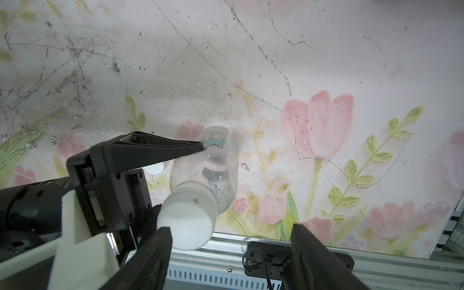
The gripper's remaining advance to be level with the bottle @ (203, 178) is 0.04 m.
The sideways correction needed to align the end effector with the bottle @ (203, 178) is 0.02 m left.
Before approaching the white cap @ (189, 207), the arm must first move 0.03 m left and 0.00 m up.
